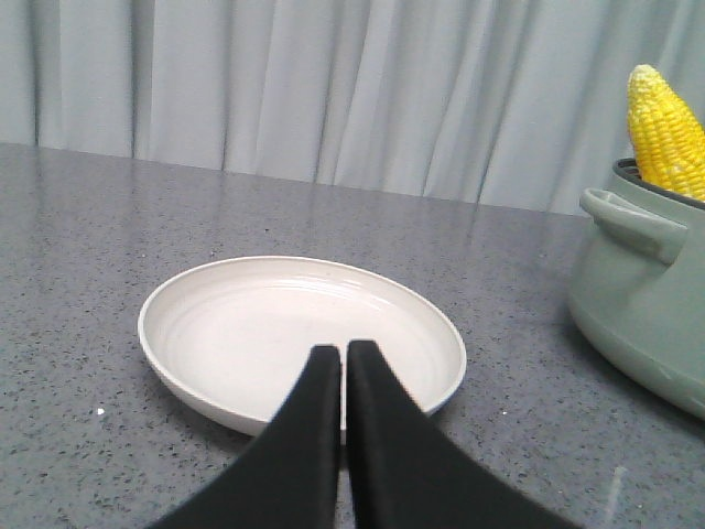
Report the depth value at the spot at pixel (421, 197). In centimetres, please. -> 79.6 centimetres.
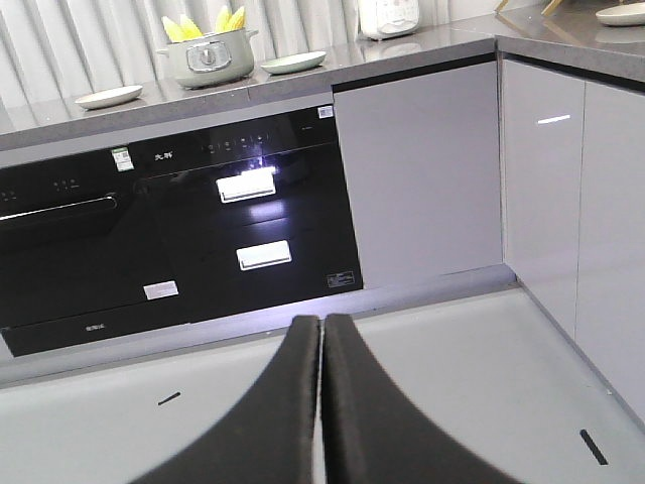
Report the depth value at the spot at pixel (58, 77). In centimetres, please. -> 193.5 centimetres.
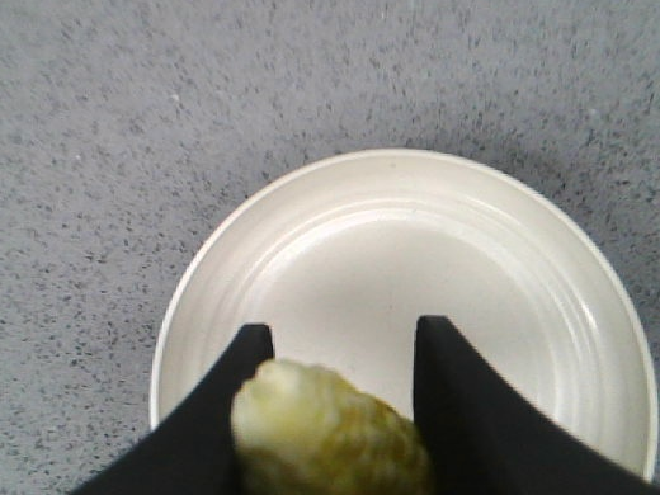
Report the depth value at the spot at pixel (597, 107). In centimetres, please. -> 28.9 centimetres.
